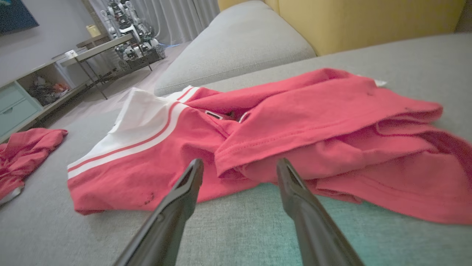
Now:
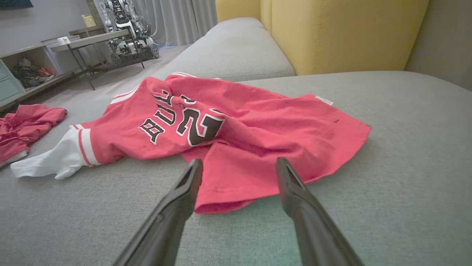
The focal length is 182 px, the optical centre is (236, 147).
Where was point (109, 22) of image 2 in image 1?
[112, 29]
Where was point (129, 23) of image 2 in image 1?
[131, 27]
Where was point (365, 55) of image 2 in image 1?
[405, 20]
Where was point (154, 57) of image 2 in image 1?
[160, 58]
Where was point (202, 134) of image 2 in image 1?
moved
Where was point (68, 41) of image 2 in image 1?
[75, 54]
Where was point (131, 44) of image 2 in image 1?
[136, 48]
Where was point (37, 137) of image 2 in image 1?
[33, 169]
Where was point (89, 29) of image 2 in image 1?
[94, 39]
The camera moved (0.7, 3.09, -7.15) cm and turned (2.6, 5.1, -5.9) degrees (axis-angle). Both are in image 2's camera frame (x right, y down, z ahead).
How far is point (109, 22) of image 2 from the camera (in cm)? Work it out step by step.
Match in image 1: (112, 29)
Lens distortion: too large to triangulate
Depth by eye: about 235.7 cm
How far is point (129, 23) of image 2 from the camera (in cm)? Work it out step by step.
Match in image 1: (131, 27)
Lens distortion: small
Without the rotation = (131, 27) rotated by (-2.6, -5.1, 5.9) degrees = (125, 21)
Shift in x = 125 - 129 = -4 px, too small to triangulate
Depth by eye: about 239.3 cm
